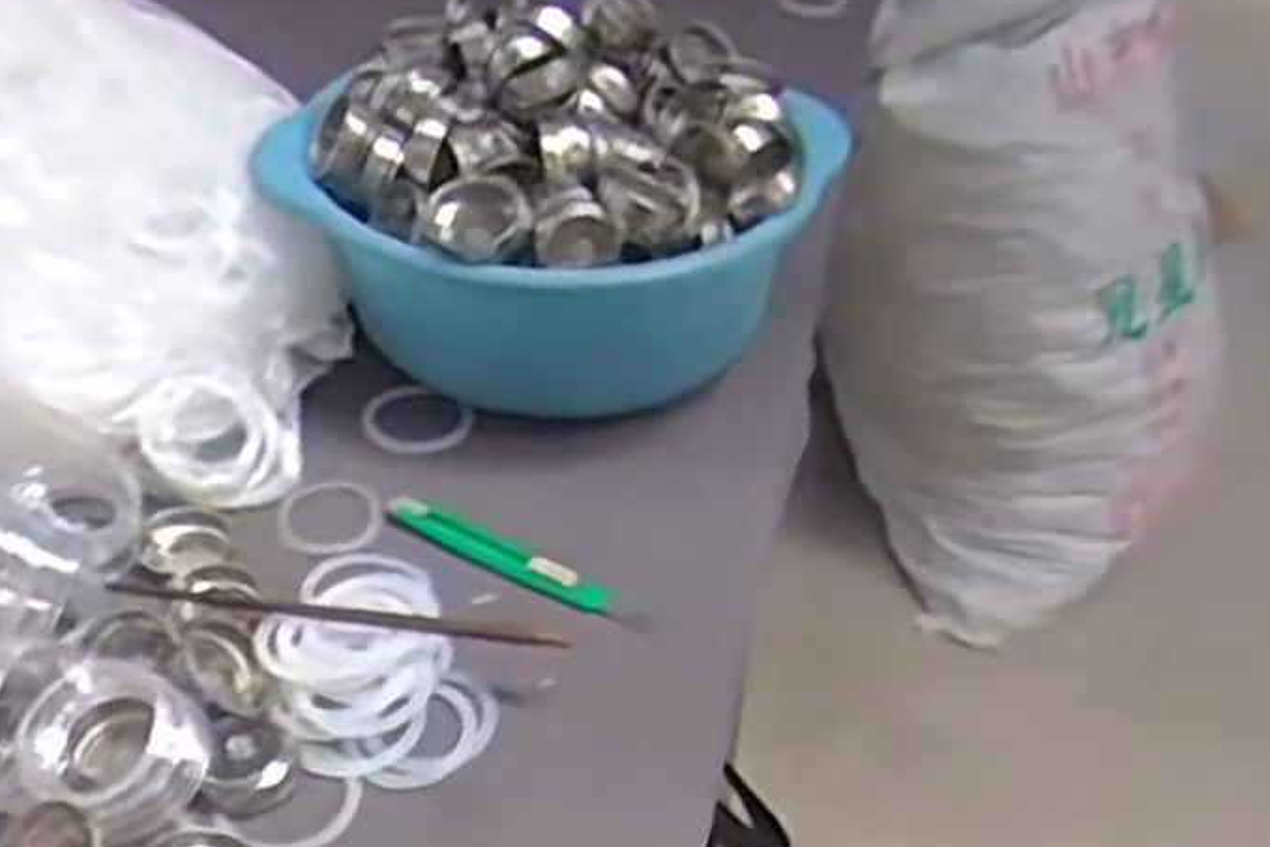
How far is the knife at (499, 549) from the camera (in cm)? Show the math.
Opposite edges: (388, 505), (612, 608)
Actual size across the view ≈ 11.9 cm
Size in pixels = √((612 − 388)² + (608 − 505)²) = 247 px
Focal length ≈ 1440 px
Depth = focal length × actual size / size in pixels = 1440 × 11.9 / 247 = 69.4 cm
